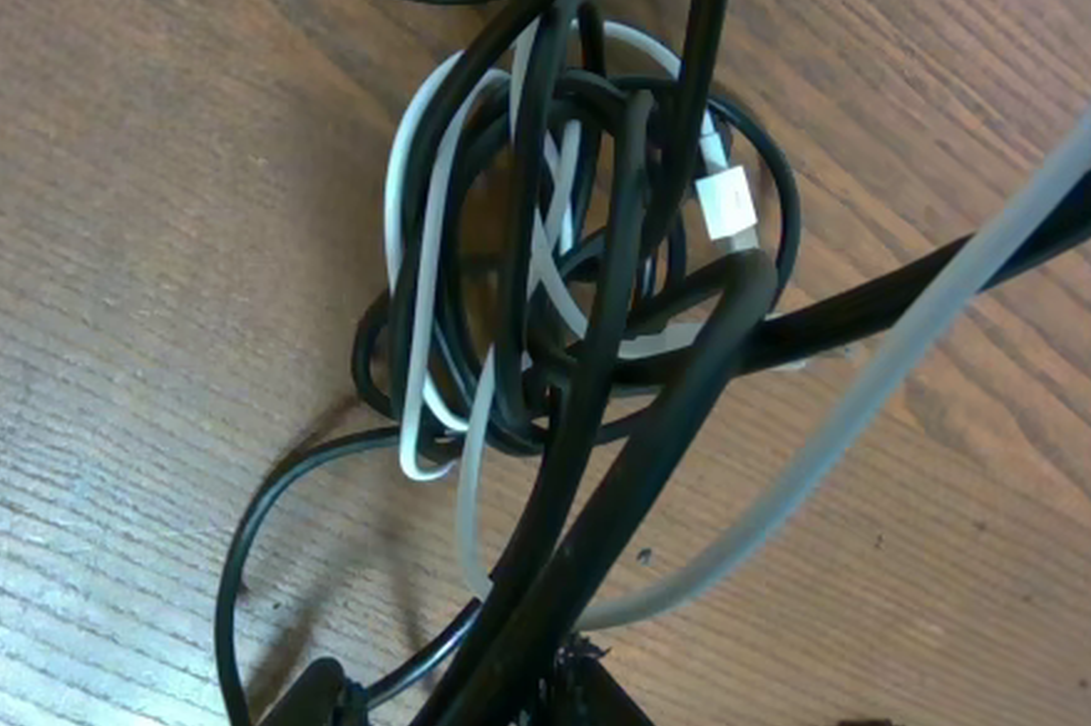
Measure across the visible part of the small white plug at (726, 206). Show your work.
Physical size ≈ 1.6 cm
Edge pixels: (718, 174), (734, 234)
Apparent size = √((734 - 718)² + (234 - 174)²) = 62 px
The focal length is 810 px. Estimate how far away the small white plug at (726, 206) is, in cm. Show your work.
Distance from the camera = focal length × physical size / apparent size = 810 × 1.6 / 62 = 20.9 cm
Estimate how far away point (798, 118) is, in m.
0.227
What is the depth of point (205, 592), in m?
0.204
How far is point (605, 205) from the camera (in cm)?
21.1
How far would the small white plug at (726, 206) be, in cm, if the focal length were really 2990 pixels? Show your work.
Distance from the camera = focal length × physical size / apparent size = 2990 × 1.6 / 62 = 77.2 cm
